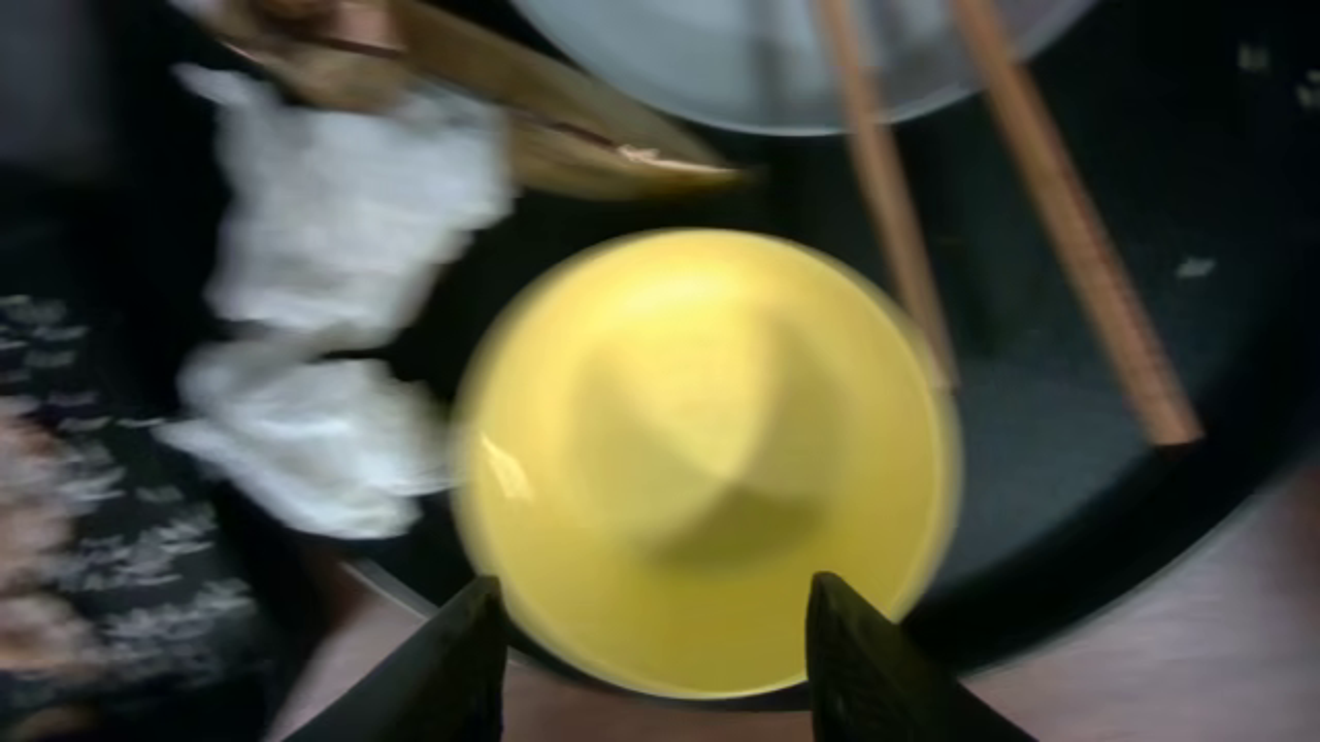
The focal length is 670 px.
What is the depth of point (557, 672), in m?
0.21
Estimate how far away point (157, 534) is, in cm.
23.2
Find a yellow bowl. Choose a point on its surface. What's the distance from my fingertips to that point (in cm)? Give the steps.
Where the fingertips would meet: pixel (653, 609), depth ≈ 9.5 cm
Yellow bowl: pixel (712, 431), depth ≈ 20.8 cm
Ahead = object depth - fingertip depth = 20.8 - 9.5 = 11.3 cm
Right of the fingertips ≈ 1.7 cm
Down from the fingertips ≈ -1.5 cm
Total distance = √(ahead² + right² + down²) = √(11.3² + 1.7² + (-1.5)²) = 11.5 cm
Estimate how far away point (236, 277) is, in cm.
18.2
